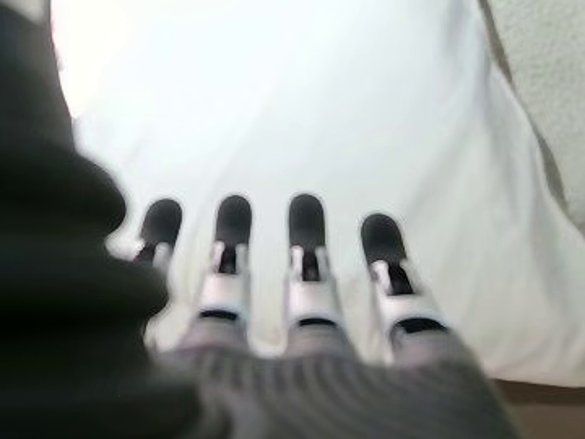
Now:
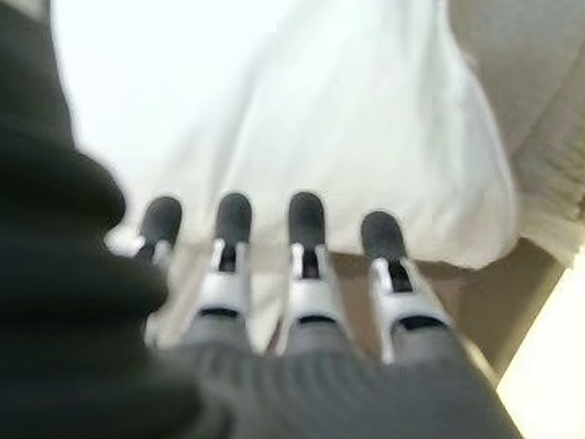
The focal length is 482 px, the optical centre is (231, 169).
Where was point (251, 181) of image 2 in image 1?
hidden
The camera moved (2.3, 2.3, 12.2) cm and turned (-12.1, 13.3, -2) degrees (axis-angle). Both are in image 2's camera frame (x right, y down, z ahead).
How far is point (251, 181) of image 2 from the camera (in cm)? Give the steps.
Same point in image 1: hidden, so can't triangulate
Depth ≈ 31.1 cm
